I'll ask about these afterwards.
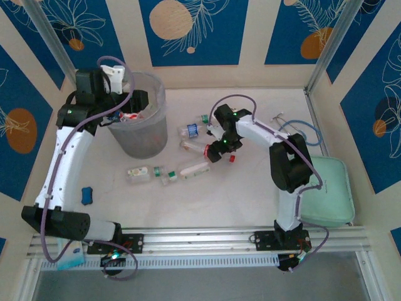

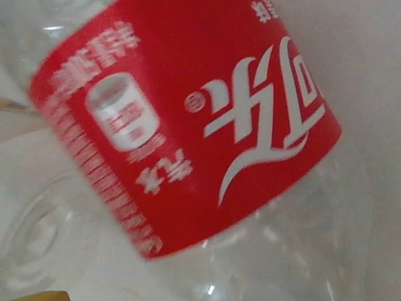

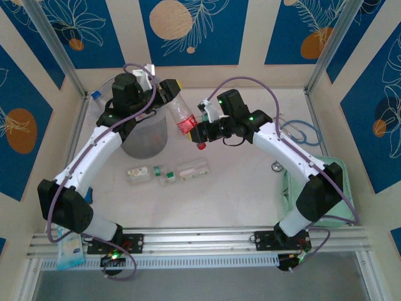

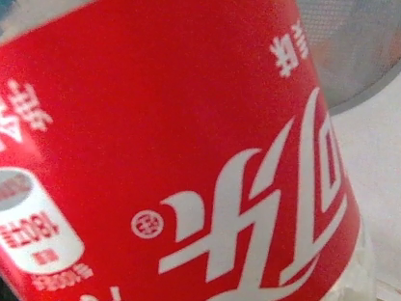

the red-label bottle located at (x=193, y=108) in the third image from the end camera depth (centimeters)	7.1
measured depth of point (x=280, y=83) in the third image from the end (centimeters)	7.6
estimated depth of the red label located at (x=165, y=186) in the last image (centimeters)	5.1
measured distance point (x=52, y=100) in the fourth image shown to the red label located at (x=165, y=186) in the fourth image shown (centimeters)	1.8
